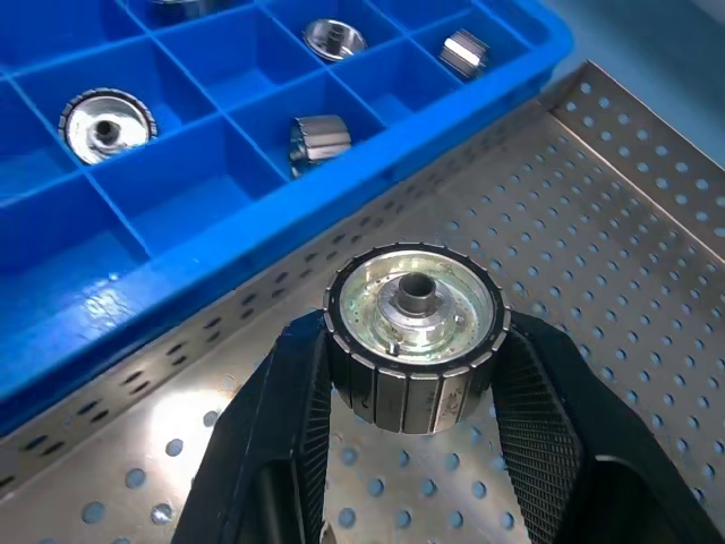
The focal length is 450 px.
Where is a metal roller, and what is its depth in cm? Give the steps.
Pixel: (419, 317)
Edges: (417, 244), (417, 433)
Size in the image = 433 - 244 = 189 px
True size ≈ 3.9 cm
Distance from the camera = focal length * true size / size in the image = 450 * 3.9 / 189 = 9.3 cm
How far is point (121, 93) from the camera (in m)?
0.191
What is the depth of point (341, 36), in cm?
25.3
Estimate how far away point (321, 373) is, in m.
0.076
